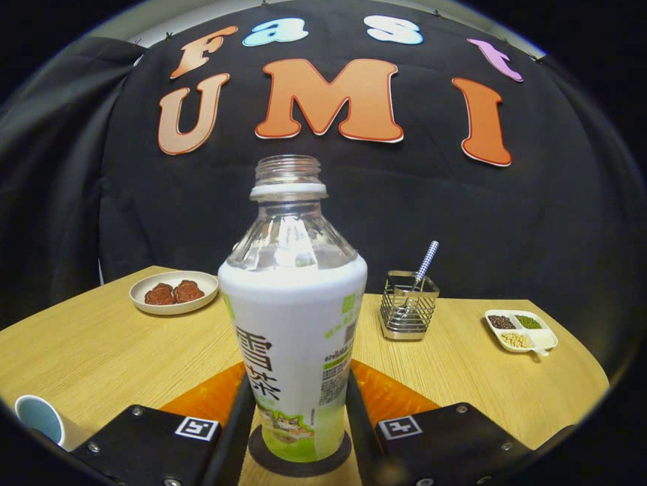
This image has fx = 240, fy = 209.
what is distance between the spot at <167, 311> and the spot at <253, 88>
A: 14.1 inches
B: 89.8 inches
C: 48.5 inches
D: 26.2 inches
D: 26.2 inches

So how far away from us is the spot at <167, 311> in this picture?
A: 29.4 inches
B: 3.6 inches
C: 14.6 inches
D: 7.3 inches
C: 14.6 inches

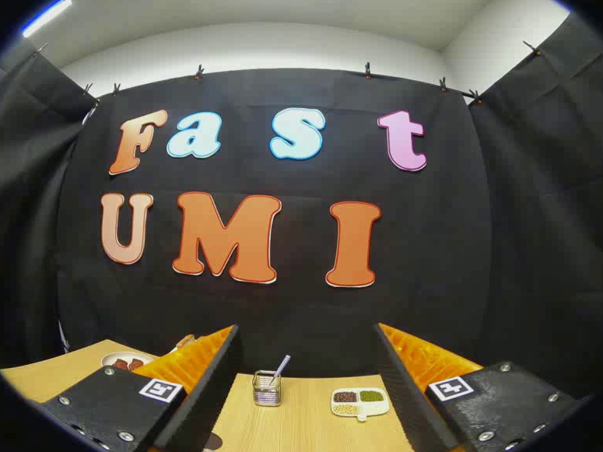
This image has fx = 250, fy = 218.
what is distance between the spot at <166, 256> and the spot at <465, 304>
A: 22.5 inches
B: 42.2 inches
B: 42.2 inches

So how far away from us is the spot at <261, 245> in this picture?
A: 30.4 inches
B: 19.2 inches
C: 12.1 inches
A: 30.4 inches

